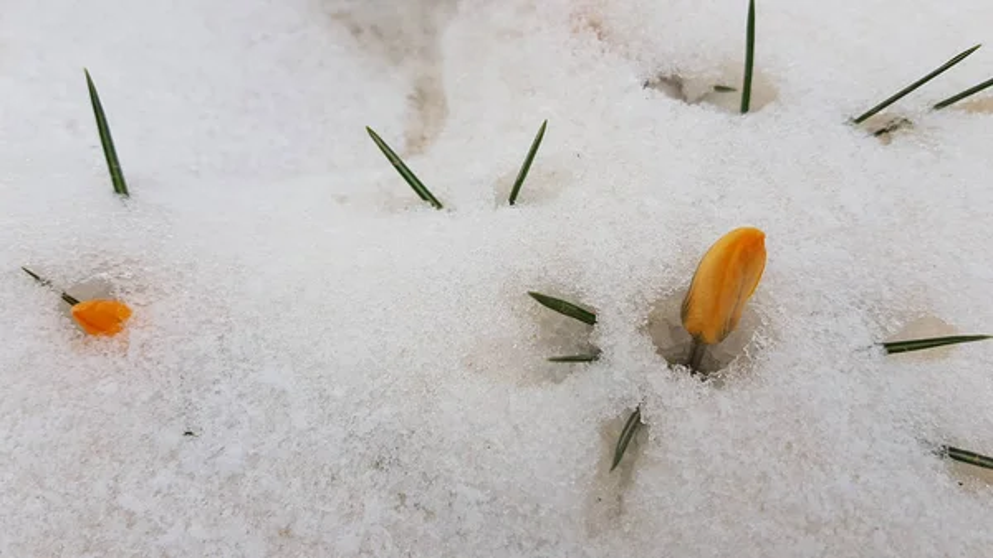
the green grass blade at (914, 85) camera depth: 0.271 m
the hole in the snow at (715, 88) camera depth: 0.303 m
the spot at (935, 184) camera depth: 0.277 m
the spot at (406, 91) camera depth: 0.327 m
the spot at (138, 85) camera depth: 0.308 m
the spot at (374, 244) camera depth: 0.276 m
